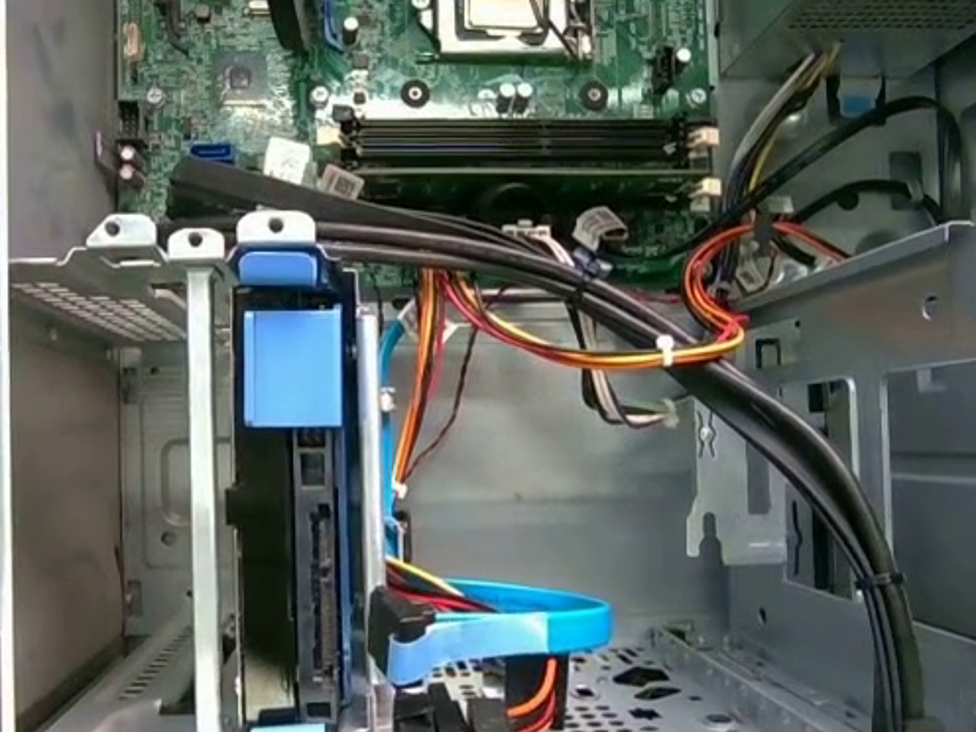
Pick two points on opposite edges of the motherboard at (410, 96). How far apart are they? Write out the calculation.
Real span ≈ 24.3 cm
Edges: (119, 96), (709, 96)
Apparent span = 709 − 119 = 590 px
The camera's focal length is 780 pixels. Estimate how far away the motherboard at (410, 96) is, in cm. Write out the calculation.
Depth = focal length × real span / apparent span = 780 × 24.3 / 590 = 32.1 cm
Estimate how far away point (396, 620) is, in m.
0.138
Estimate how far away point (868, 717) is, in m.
0.234
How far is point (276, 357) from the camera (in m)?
0.172
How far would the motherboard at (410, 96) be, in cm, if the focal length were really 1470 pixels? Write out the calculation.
Depth = focal length × real span / apparent span = 1470 × 24.3 / 590 = 60.5 cm
